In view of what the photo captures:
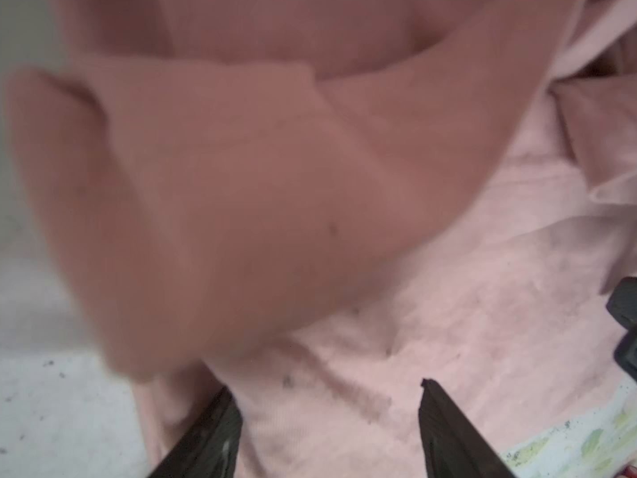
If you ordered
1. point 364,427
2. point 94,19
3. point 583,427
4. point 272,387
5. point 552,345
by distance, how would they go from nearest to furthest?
point 94,19 < point 272,387 < point 364,427 < point 552,345 < point 583,427

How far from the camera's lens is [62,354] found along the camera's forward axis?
0.301 feet

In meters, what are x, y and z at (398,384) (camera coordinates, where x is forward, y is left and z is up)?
(0.110, -0.030, -0.050)

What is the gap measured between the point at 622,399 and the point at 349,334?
34.0 cm

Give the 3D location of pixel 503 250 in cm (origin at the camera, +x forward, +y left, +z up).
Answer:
(10.1, -6.4, -0.4)

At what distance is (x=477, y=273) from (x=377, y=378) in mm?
49

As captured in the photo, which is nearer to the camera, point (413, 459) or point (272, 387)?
point (272, 387)

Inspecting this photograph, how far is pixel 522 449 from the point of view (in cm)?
23.5

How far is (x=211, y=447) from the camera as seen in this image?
0.07 meters

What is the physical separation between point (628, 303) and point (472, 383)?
0.07 metres

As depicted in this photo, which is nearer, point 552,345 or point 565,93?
point 565,93

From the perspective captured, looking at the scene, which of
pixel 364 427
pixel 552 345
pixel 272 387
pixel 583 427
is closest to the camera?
pixel 272 387

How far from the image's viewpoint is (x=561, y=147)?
0.08 metres

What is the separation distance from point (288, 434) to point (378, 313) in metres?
0.04

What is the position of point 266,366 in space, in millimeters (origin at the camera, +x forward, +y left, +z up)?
(84, 14, -32)

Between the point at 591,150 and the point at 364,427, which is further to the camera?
the point at 364,427

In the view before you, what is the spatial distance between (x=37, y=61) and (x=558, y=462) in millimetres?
423

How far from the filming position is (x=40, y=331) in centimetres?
8.7

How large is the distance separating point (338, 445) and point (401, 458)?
0.04 m

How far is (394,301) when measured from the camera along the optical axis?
98 mm

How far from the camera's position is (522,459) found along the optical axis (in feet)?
0.80

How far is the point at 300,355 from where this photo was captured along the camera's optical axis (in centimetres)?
8.8

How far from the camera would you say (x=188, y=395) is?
88 millimetres
